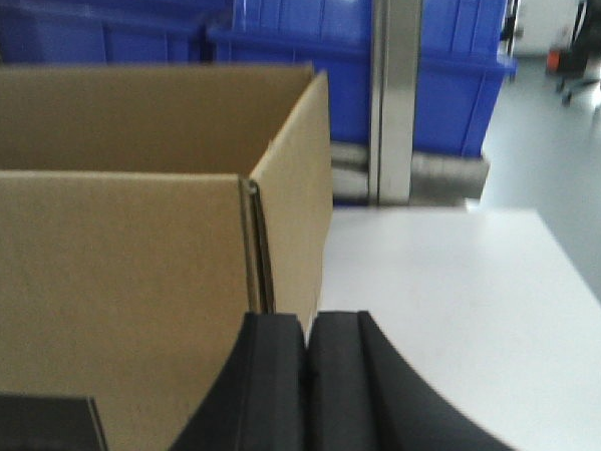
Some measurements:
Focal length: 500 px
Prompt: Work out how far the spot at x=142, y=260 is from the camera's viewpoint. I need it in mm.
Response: Depth: 247 mm.

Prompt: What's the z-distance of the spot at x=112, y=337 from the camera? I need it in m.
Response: Its depth is about 0.272 m.

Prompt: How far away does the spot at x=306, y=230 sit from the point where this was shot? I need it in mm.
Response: Looks like 371 mm.

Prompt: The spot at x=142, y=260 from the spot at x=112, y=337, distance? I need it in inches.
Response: roughly 2.2 in

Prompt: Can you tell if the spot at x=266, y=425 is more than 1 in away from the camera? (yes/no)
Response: Yes.

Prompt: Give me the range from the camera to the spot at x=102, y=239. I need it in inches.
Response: 9.6 in from the camera.

